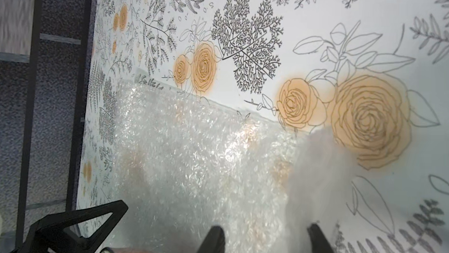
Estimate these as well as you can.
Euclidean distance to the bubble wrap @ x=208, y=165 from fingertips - 0.120 meters
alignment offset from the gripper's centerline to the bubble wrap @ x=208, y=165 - 0.042 meters left, 0.054 meters down
